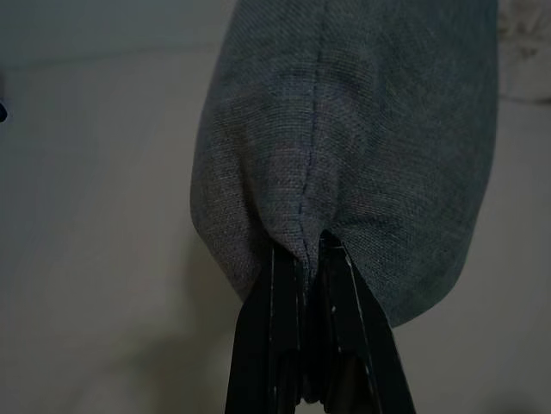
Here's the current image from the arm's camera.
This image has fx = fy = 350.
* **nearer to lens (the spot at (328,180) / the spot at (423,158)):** The spot at (328,180)
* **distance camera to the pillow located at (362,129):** 10.0 centimeters
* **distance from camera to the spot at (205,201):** 11.1 centimeters
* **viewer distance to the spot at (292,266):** 8.4 centimeters
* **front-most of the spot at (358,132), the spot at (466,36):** The spot at (358,132)
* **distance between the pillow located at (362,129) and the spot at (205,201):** 5.2 centimeters
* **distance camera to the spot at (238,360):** 6.6 centimeters
